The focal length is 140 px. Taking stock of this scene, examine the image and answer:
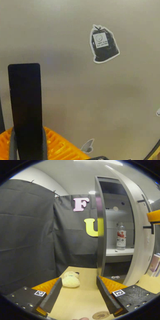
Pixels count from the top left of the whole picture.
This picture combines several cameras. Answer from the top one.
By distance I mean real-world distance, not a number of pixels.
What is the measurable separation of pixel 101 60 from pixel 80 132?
0.343ft

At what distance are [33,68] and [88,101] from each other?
81mm

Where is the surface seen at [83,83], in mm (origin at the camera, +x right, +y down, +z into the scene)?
(5, 4, 154)

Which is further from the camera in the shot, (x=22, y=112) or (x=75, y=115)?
(x=75, y=115)

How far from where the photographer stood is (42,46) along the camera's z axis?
14.4cm

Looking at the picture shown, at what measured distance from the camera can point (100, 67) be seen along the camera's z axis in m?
0.153

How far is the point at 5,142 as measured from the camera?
0.096 m

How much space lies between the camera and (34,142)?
0.403 ft

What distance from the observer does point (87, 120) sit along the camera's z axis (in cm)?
16.2

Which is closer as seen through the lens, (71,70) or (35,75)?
(35,75)

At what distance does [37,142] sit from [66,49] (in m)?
0.122

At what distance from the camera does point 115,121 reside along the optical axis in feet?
0.521

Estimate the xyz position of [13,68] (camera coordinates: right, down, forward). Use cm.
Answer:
(-5.9, -1.1, 10.7)

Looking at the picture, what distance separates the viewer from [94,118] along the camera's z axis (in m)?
0.162

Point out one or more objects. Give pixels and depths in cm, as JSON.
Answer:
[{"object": "door", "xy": [85, 22], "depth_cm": 14.7}]

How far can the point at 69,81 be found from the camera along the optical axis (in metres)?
0.153

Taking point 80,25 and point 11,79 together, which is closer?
point 11,79

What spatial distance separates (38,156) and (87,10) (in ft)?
0.670
